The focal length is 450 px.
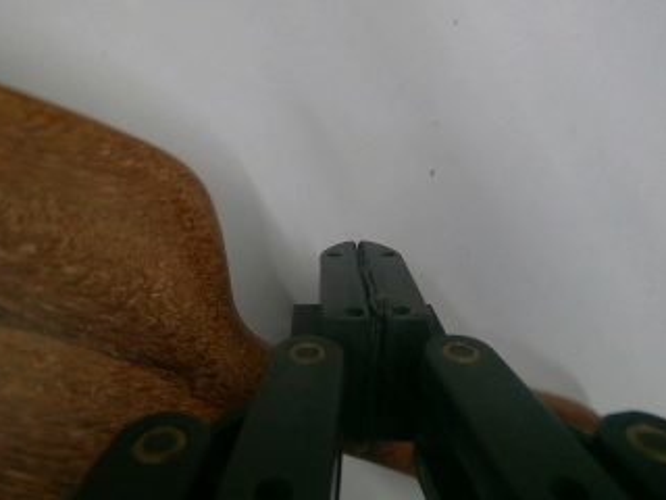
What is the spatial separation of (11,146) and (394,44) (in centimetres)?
9.8

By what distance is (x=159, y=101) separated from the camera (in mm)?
116

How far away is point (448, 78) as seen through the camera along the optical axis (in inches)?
5.07

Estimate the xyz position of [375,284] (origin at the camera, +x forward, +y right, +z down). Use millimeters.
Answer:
(90, 8, 7)

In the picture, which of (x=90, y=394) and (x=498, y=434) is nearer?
(x=498, y=434)

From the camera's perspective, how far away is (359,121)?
124 millimetres

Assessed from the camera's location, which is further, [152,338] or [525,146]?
[525,146]

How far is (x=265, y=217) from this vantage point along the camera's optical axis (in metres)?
0.119

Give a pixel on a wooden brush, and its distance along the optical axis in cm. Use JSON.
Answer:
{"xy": [34, 313], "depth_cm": 8.9}

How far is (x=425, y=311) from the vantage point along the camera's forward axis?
80 millimetres

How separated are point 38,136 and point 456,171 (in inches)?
4.01

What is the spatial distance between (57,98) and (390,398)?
0.106 m

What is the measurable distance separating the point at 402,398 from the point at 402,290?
20 mm

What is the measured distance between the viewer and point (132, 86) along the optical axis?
0.378 ft

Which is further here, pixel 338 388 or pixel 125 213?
pixel 125 213

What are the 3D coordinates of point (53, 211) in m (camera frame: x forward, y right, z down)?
(0.089, -0.057, -0.008)

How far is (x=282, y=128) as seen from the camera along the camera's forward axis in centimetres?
12.1

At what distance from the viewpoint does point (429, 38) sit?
12.8 centimetres
